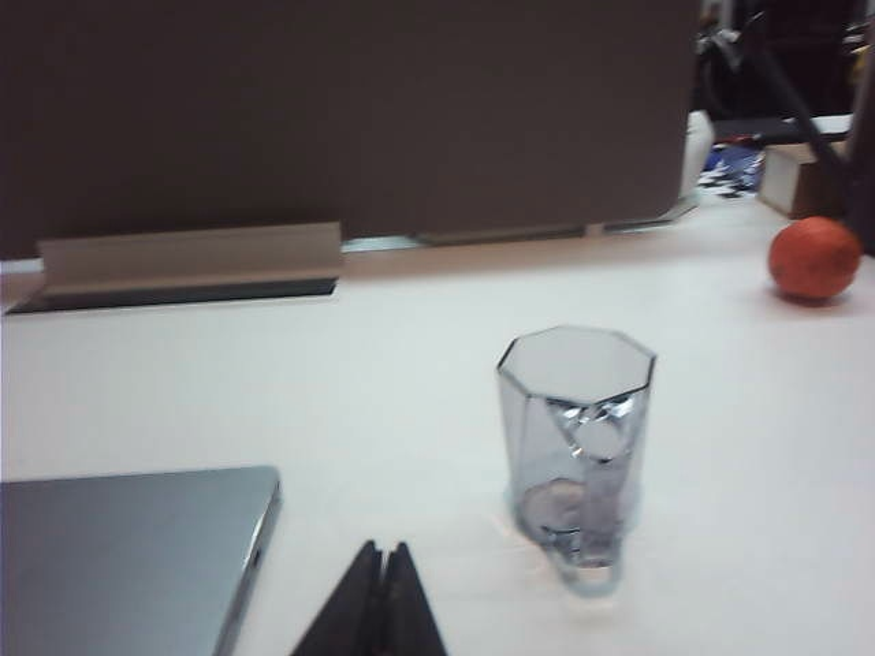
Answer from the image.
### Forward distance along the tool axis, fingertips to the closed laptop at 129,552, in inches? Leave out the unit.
6.2

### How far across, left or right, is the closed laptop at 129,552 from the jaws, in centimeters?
16.4 left

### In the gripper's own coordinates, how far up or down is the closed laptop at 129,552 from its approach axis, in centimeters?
19.8 down

